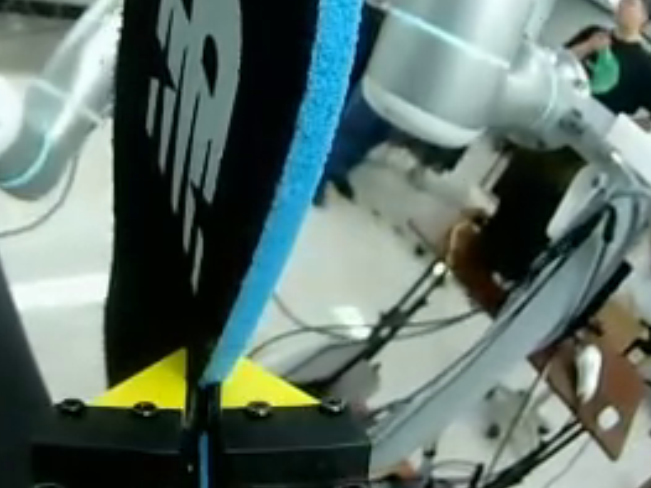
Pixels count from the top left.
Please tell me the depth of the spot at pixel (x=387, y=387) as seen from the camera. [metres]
~1.93 m
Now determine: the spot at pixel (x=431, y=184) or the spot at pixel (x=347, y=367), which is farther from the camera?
the spot at pixel (x=431, y=184)
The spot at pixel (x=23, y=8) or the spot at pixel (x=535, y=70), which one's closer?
the spot at pixel (x=535, y=70)
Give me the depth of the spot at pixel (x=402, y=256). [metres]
~2.75 m
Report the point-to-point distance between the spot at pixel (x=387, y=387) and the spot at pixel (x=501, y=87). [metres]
~1.64 m
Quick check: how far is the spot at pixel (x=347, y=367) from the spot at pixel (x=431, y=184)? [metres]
~2.71 m
